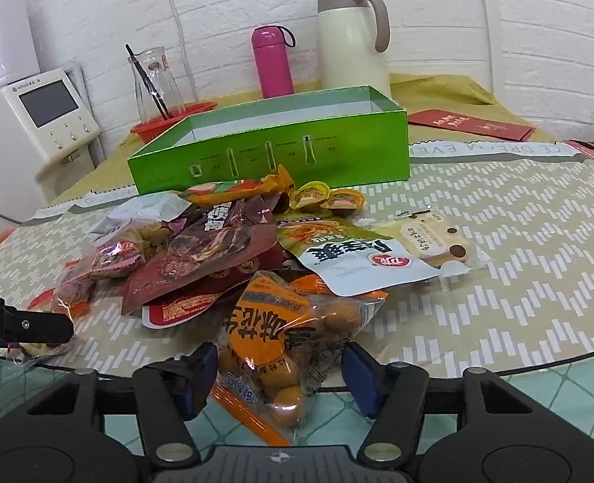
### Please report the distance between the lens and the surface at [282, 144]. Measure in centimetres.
approximately 31.8 centimetres

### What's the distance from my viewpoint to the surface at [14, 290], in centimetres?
approximately 28.6 centimetres

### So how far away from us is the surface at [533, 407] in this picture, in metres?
approximately 0.062 metres

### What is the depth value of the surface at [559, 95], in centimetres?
approximately 62.8 centimetres

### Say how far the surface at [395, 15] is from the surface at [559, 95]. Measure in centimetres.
approximately 44.1 centimetres

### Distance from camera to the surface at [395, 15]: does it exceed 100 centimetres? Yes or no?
no

